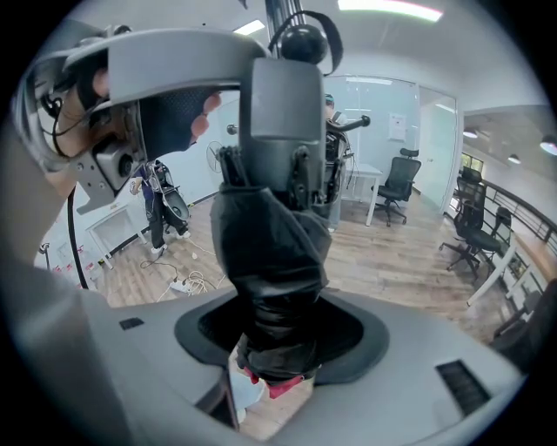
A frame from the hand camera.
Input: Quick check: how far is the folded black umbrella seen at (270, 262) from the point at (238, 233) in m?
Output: 0.02 meters
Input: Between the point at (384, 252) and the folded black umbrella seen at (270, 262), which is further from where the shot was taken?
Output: the point at (384, 252)
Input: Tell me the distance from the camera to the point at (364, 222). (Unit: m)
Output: 1.80 meters
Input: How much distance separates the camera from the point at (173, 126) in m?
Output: 0.07 meters
